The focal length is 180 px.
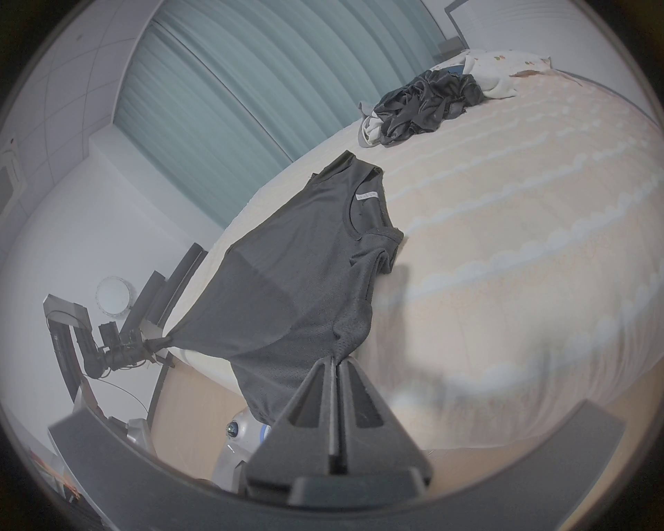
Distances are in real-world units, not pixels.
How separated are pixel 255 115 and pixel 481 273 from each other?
1.983 metres

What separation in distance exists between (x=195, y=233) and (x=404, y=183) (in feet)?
9.143

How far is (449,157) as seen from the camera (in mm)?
211

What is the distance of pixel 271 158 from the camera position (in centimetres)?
161.0

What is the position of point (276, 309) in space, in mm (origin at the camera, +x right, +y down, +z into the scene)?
(-70, 55, 218)

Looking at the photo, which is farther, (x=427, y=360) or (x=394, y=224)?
(x=394, y=224)

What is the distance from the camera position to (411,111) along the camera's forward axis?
30.7 centimetres

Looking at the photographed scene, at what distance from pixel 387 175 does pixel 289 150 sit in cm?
166.3

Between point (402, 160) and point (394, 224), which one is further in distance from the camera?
point (402, 160)

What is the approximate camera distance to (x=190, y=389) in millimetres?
1083

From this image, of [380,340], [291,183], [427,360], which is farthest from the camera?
[291,183]

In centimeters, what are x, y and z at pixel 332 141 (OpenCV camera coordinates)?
(0.6, -68.5, 87.0)

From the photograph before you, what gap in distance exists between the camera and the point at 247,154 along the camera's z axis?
62.33 inches

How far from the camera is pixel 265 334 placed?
20.0 centimetres

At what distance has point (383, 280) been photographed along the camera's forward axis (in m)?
0.162

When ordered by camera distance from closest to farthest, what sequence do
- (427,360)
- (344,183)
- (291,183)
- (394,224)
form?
(427,360) < (394,224) < (344,183) < (291,183)

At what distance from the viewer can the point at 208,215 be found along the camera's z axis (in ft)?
7.530

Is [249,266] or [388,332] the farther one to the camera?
[249,266]

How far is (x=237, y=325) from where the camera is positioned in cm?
25.3

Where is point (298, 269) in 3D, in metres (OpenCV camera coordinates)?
(-0.046, 0.005, 0.243)

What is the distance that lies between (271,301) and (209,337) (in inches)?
7.15

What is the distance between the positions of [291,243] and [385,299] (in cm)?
20.9

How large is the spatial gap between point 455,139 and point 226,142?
6.896 ft
